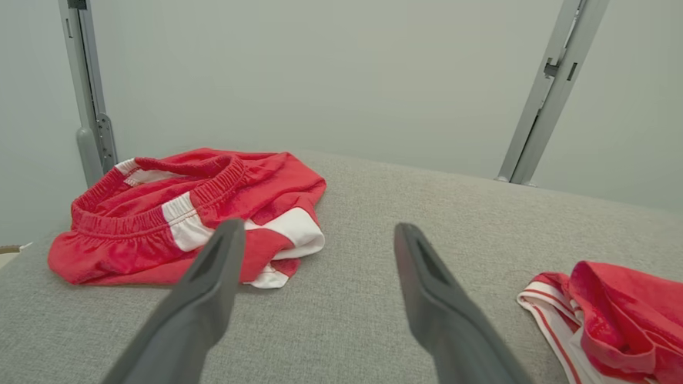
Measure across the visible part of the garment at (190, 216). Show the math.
True span ≈ 21.2 cm
Edge pixels: (72, 214), (316, 219)
Span in the image = √((316 − 72)² + (219 − 214)²) = 244 px
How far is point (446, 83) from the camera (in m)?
0.784
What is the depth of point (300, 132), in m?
0.885
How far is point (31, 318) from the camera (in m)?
0.250
